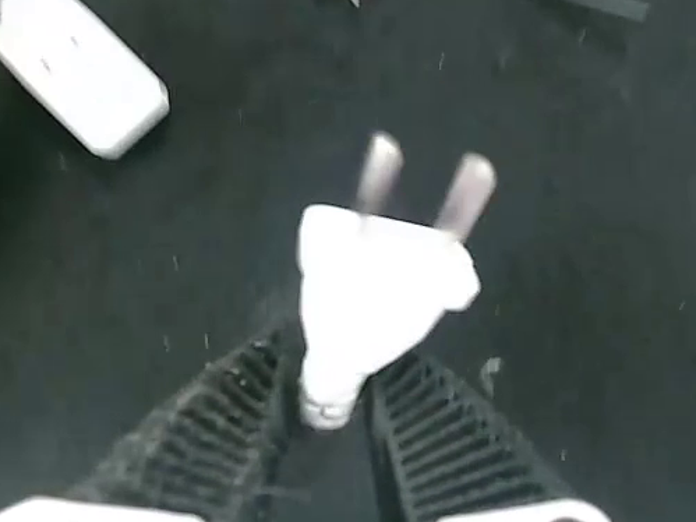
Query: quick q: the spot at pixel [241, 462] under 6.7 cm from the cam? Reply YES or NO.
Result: NO
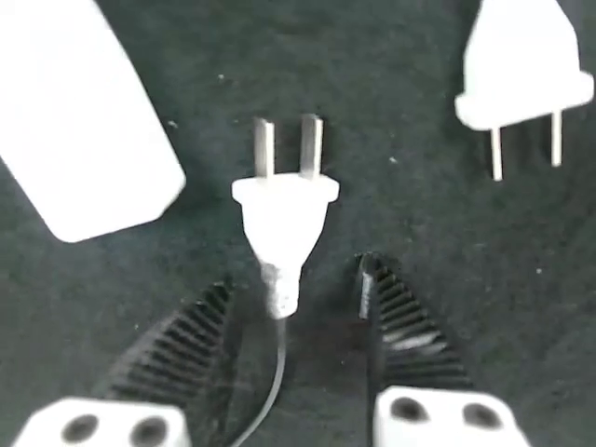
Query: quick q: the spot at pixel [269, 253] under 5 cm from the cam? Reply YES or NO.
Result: NO
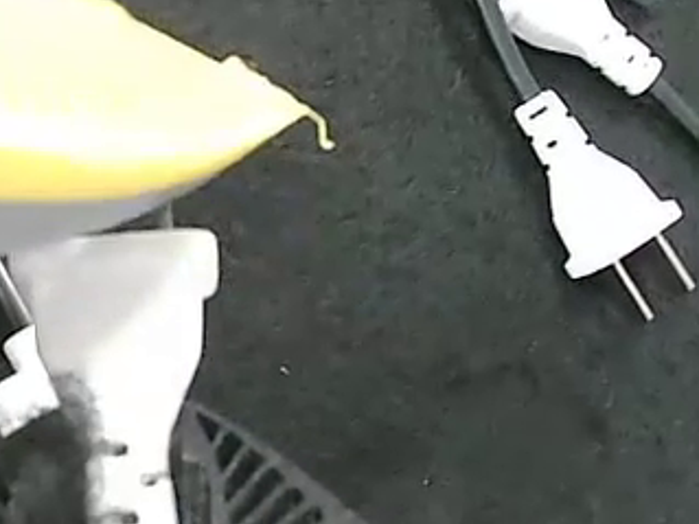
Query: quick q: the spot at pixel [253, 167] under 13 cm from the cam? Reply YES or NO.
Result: NO
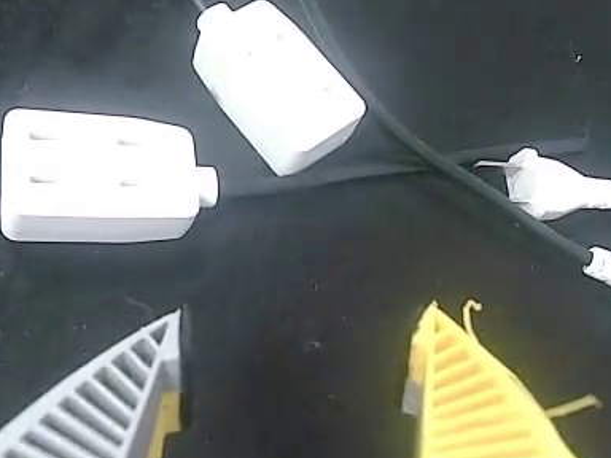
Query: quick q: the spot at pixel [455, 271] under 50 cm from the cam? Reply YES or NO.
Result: YES
